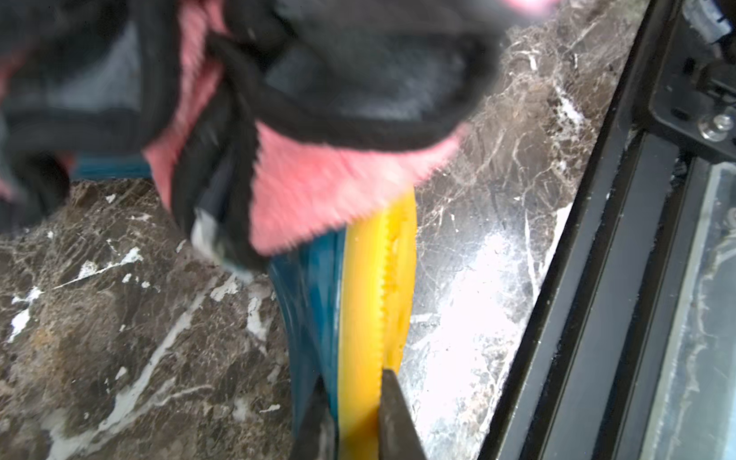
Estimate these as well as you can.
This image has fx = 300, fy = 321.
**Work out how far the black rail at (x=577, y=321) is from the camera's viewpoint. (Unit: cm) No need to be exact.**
About 16 cm.

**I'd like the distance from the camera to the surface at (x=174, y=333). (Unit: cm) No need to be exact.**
About 14 cm.

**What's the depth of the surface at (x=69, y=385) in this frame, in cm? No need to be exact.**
About 14 cm.

